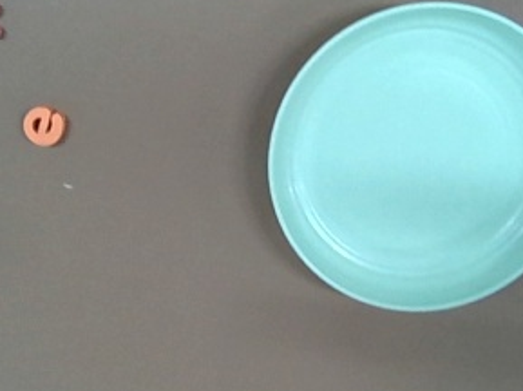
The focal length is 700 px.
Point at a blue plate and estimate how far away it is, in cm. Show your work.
Location: (429, 134)
Edge pixels: (426, 4), (426, 310)
Apparent size = 310 - 4 = 306 px
True size ≈ 19.7 cm
Depth = focal length × true size / apparent size = 700 × 19.7 / 306 = 45.1 cm
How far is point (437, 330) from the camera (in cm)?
49.6
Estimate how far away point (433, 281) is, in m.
0.475
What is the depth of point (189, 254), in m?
0.486
